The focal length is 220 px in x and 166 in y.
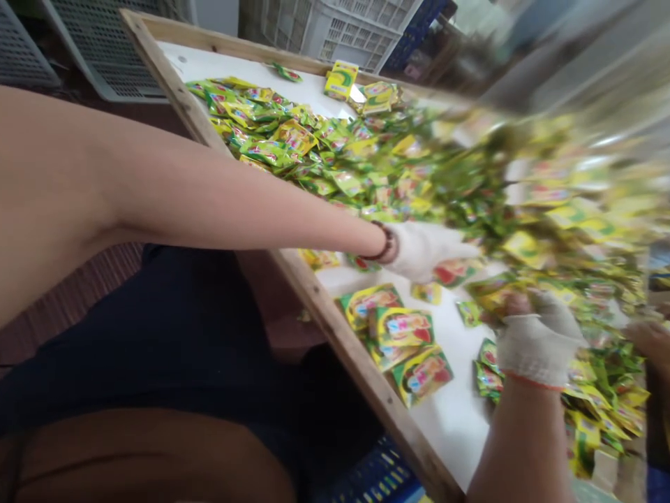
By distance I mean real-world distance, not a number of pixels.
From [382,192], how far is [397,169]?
0.07 metres

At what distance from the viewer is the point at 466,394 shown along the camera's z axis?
0.31 m

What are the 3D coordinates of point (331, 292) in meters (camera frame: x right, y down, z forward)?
(-0.004, 0.068, 0.282)

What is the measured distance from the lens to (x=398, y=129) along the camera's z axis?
1.575 ft

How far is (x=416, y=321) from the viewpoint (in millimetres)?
277

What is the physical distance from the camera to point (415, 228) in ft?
0.82

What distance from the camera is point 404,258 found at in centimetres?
23.2

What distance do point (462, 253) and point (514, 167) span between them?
0.35 meters

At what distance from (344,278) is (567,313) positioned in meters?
0.25

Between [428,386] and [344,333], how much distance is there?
142mm

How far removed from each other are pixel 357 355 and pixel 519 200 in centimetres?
48.6

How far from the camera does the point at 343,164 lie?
1.178 feet

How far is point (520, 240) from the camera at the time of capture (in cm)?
44.8

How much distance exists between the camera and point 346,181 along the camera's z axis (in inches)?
13.17

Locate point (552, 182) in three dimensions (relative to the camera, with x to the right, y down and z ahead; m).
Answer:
(0.426, -0.178, 0.412)

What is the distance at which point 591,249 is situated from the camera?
0.41 meters

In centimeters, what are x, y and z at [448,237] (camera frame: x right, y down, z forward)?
(13.6, -2.2, 25.8)
